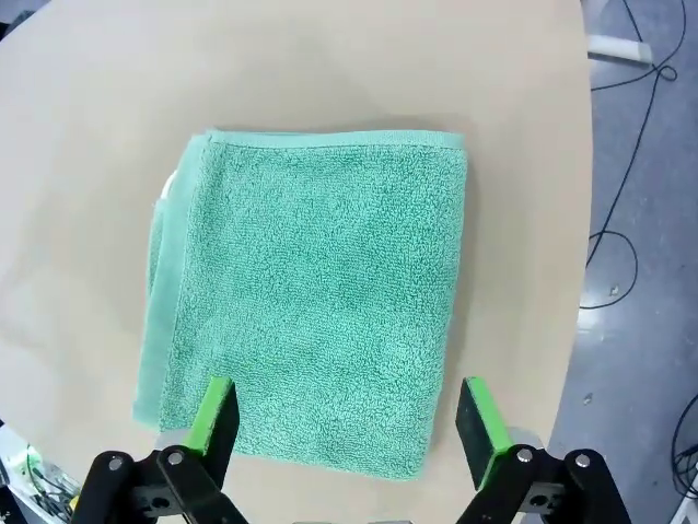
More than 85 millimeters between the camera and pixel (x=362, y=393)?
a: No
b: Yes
b: Yes
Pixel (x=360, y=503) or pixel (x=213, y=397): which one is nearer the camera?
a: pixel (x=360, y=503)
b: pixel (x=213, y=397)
b: pixel (x=213, y=397)
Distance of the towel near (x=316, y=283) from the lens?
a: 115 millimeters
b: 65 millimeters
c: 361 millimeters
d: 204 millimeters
d: 204 millimeters
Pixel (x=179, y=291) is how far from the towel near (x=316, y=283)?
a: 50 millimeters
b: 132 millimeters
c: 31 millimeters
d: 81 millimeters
d: 81 millimeters
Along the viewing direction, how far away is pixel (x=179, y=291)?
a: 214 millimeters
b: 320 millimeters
a: 214 millimeters
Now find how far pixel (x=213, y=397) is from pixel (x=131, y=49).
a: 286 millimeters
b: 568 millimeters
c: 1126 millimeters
a: 286 millimeters
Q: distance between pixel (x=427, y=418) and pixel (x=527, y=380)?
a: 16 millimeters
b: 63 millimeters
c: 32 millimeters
b: 63 millimeters
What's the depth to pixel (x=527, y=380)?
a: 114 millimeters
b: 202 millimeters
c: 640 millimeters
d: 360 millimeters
b: 202 millimeters
